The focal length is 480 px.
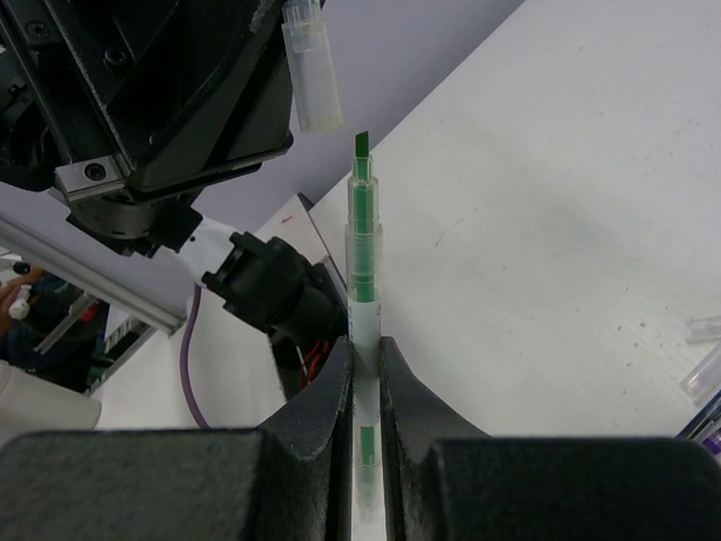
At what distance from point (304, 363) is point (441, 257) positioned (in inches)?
7.60

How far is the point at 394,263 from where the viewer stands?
55.5cm

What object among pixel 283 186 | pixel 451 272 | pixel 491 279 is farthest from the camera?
pixel 283 186

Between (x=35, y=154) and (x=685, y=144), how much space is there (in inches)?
18.22

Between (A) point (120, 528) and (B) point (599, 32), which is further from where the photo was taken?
(B) point (599, 32)

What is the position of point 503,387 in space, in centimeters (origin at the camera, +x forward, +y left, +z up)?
(38.3, -11.6, -9.5)

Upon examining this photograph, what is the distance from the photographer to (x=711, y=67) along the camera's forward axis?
1.379 feet

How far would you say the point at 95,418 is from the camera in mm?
821

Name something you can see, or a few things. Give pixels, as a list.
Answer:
- clear-barrelled green-tipped pen (361, 243)
- clear plastic cap (312, 66)

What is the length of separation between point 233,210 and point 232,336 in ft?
0.67

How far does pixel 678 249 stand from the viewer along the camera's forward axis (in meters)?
0.35

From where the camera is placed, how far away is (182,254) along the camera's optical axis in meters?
0.46

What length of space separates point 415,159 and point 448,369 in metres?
0.32

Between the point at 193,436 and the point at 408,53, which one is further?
the point at 408,53

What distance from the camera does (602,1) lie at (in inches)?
22.43

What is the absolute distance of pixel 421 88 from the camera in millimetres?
745

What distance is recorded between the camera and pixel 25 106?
0.21 meters

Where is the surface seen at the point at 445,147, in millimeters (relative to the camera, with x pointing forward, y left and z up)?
(612, -109, 157)
